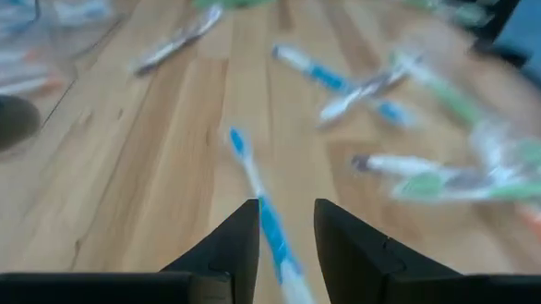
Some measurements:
the surface at <49, 51> depth beyond the blue handle located at <271, 227> ... 173 mm
the surface at <31, 208> z-depth ... 197 mm
camera range to the surface at <188, 132> ... 257 mm
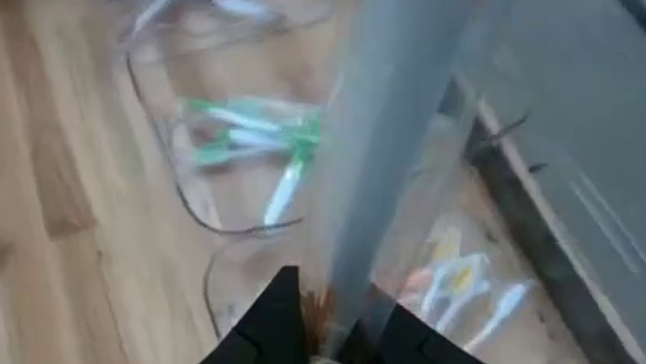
the surface at <211, 70> depth beyond the surface at <410, 360> ... 408 mm
the surface at <146, 155> z-depth ... 429 mm
camera range to the surface at <281, 3> ... 521 mm
